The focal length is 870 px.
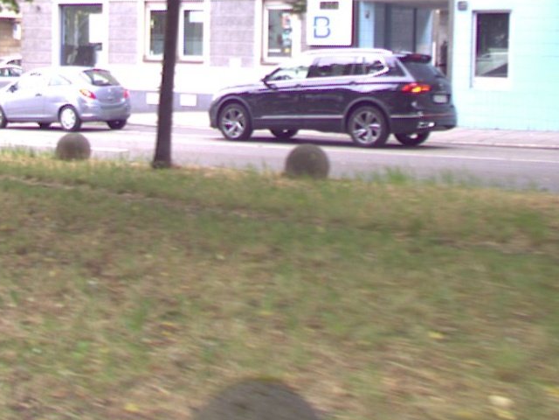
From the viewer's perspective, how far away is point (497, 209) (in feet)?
22.8

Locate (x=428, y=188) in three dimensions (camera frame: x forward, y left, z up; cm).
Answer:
(836, -136, 21)

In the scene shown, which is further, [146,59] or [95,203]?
[146,59]

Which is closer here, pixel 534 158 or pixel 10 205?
pixel 10 205

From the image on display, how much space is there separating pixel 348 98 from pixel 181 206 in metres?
7.64

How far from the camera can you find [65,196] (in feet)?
25.9

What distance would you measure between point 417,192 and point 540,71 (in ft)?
35.8

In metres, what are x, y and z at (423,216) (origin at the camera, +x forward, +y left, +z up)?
(6.94, -1.09, -0.03)

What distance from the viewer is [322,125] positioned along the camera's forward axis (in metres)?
15.2

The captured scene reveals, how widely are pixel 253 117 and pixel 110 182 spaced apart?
7250 mm

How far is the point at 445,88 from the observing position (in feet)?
49.1

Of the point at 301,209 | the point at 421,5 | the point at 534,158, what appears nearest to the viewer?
the point at 301,209

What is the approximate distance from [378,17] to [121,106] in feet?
24.0

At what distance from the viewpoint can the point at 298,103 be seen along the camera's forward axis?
50.9ft

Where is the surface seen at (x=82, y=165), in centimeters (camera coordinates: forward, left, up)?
(1076, 247, 52)

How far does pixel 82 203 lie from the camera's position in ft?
24.8

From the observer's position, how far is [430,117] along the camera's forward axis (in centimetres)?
1444

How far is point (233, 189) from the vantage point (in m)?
8.36

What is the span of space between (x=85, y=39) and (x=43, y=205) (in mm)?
23585

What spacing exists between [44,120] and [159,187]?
465 inches

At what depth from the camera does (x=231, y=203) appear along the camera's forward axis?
7758 mm

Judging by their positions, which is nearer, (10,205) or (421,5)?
(10,205)

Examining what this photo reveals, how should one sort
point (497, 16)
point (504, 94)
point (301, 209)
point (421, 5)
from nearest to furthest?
point (301, 209) → point (504, 94) → point (497, 16) → point (421, 5)
